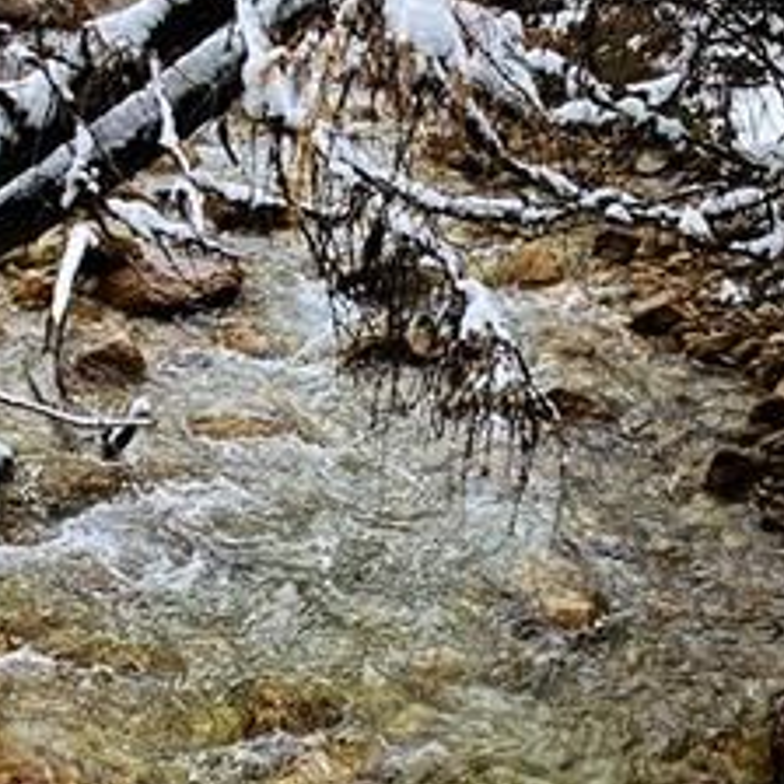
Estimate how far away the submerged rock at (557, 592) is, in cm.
498.8
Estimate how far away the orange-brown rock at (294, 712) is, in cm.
433.0
